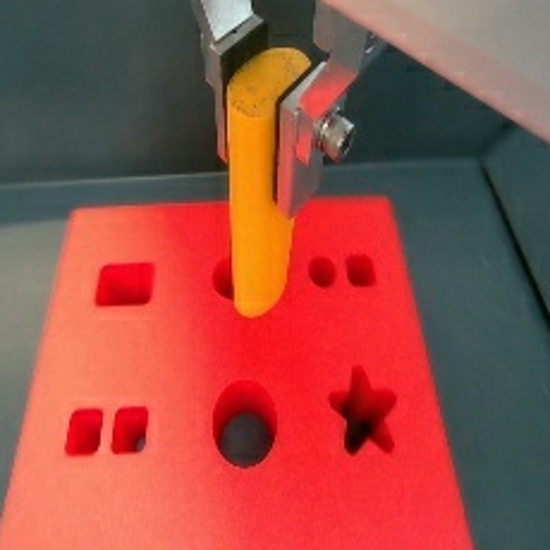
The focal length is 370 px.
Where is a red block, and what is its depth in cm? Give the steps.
Position in the image: (147, 364)
Endpoints: (37, 374), (429, 374)
Apparent size = 429 - 37 = 392 px
Actual size: about 22.6 cm
Distance from the camera = focal length * actual size / apparent size = 370 * 22.6 / 392 = 21.3 cm
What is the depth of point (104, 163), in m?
0.337
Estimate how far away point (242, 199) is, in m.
0.143
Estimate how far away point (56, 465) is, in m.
0.192
